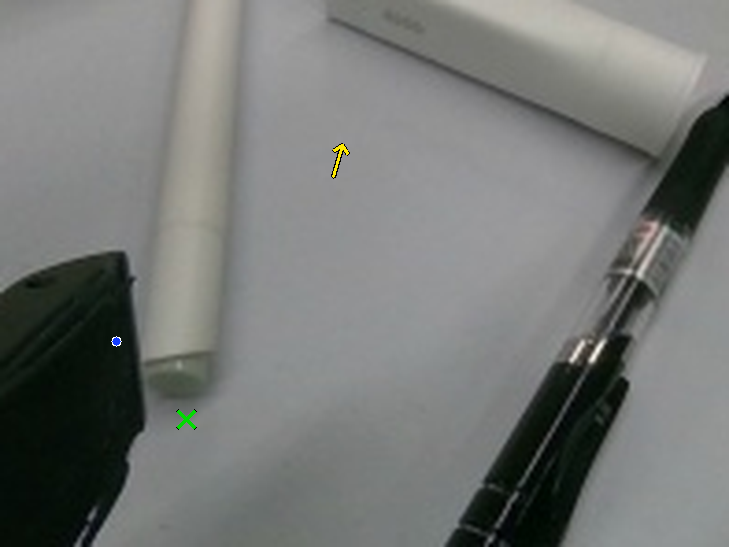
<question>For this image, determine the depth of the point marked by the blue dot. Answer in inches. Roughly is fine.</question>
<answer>3 inches</answer>
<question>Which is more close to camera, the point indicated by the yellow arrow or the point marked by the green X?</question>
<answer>the point marked by the green X</answer>
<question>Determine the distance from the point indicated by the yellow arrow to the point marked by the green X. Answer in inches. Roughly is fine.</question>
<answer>3 inches</answer>
